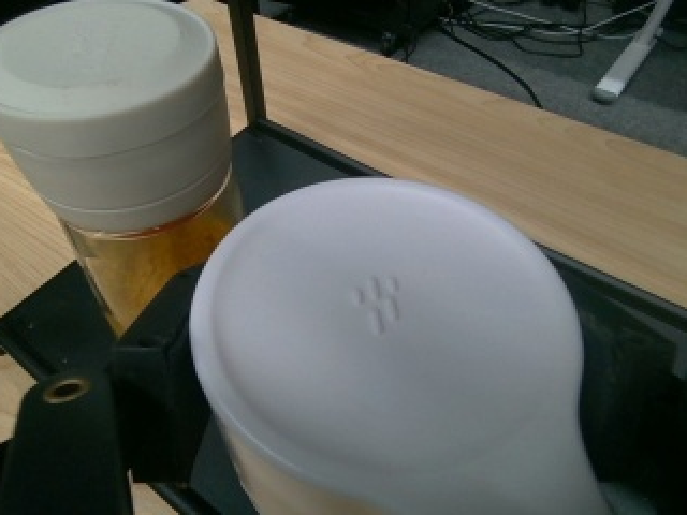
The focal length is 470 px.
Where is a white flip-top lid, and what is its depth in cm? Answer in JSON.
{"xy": [383, 325], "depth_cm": 5.8}
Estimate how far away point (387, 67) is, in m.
0.387
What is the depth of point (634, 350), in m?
0.063
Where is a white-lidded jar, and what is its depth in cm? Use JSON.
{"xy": [95, 74], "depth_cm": 10.1}
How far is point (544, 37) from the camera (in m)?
1.659
